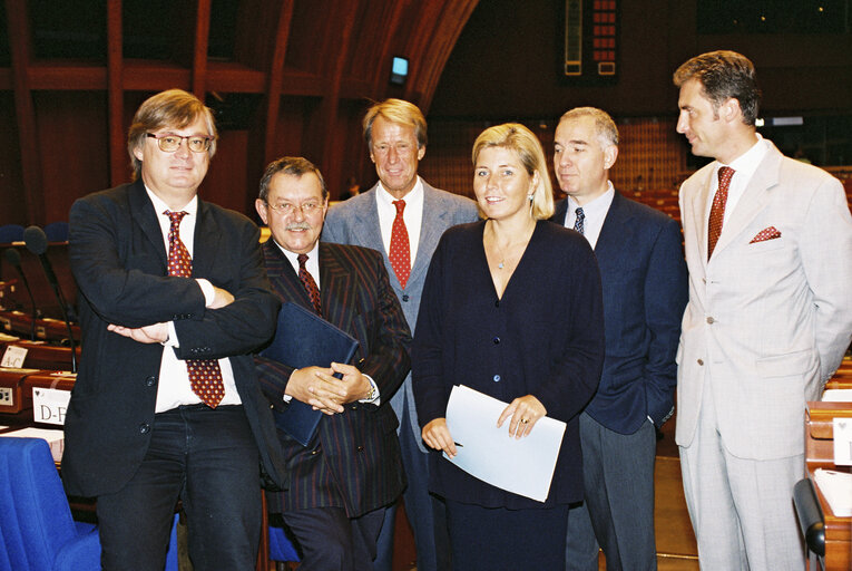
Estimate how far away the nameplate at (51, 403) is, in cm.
253.5
